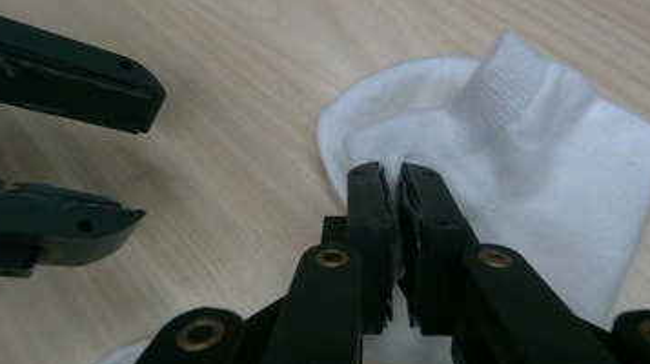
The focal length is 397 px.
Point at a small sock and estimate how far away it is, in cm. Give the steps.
Location: (536, 163)
Endpoints: (356, 82), (644, 223)
Size in pixels = sqrt((644 - 356)^2 + (223 - 82)^2) = 321 px
Real size: about 9.1 cm
Depth = focal length * real size / size in pixels = 397 * 9.1 / 321 = 11.3 cm
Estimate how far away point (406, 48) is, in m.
0.146
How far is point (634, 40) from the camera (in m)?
0.143
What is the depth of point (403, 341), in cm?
8.9
